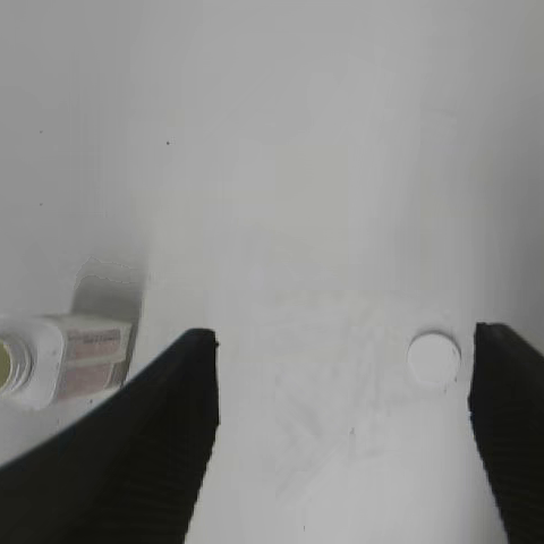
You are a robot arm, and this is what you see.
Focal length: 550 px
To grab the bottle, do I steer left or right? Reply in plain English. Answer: Left.
